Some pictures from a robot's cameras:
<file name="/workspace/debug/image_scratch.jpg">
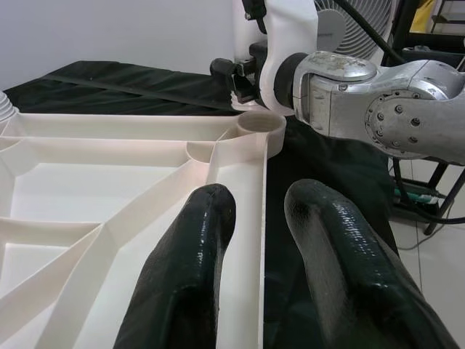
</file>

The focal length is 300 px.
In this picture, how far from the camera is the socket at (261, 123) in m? 0.307
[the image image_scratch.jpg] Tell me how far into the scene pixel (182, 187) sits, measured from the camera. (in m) 0.256
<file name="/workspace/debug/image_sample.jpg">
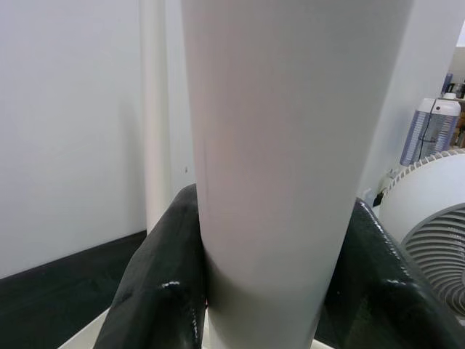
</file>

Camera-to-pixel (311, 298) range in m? 0.062
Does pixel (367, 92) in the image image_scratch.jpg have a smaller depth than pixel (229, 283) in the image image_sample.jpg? Nope.
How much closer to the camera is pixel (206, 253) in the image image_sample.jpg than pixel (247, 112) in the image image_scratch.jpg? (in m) 0.241
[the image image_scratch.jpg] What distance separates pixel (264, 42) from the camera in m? 0.255
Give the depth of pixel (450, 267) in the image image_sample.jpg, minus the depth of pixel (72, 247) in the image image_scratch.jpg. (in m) 0.206
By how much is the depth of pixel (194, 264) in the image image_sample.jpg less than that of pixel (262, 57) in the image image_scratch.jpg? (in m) 0.193
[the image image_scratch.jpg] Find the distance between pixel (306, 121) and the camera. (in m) 0.234
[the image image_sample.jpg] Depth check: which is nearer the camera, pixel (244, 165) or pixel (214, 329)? pixel (244, 165)
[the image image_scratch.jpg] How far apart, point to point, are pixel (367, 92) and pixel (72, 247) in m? 0.221
